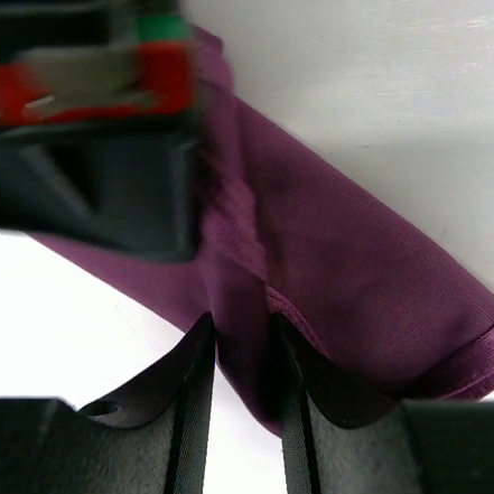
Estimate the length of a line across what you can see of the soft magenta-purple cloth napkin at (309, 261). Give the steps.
Actual size: about 7.0 cm
Edges: (221, 368), (365, 193)
Size in the image = sqrt((365 - 221)^2 + (368 - 193)^2) = 227 px
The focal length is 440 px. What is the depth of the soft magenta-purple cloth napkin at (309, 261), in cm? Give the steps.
Depth = focal length * actual size / size in the image = 440 * 7.0 / 227 = 13.6 cm
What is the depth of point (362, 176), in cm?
12.4
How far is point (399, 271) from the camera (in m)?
0.127
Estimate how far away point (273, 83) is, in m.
0.121
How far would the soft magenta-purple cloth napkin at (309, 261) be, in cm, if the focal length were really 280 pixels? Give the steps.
Depth = focal length * actual size / size in the image = 280 * 7.0 / 227 = 8.6 cm
